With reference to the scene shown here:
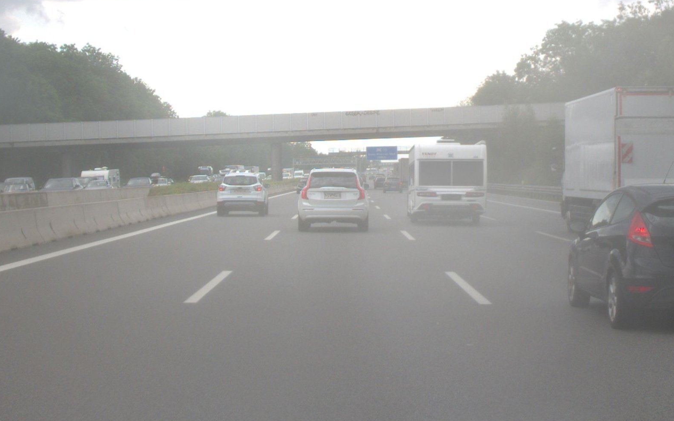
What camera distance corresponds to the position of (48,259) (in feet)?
88.6

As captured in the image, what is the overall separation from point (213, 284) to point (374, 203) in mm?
17461

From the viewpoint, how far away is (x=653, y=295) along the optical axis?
42.5ft

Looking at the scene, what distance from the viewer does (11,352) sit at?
1286 cm

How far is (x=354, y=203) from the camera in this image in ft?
126

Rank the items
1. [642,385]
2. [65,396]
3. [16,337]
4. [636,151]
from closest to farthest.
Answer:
[65,396] < [642,385] < [16,337] < [636,151]

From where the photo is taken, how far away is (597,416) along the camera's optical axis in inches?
383

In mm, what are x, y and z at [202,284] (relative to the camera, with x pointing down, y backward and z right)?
(1069, -21375, -1950)

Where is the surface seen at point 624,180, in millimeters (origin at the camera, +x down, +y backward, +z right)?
(-648, -31958, 6275)

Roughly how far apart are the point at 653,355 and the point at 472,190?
3148 cm

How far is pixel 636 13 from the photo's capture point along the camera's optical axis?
3178 centimetres

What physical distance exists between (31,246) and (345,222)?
10.7 meters

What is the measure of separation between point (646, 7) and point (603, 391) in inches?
869

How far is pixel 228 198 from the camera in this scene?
5403 cm

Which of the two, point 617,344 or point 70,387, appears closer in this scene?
point 70,387

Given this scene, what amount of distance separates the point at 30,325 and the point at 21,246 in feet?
45.9

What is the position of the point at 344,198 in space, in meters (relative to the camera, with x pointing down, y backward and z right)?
(-0.31, -38.31, 0.20)

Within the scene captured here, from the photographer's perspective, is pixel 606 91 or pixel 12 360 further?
pixel 606 91

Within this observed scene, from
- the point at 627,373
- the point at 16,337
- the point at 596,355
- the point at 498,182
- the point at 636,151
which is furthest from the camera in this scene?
the point at 498,182

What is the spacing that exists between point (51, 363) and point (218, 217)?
44128 mm

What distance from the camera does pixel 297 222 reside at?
3850cm

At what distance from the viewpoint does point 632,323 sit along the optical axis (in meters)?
13.0

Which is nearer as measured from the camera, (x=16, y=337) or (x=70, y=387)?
(x=70, y=387)
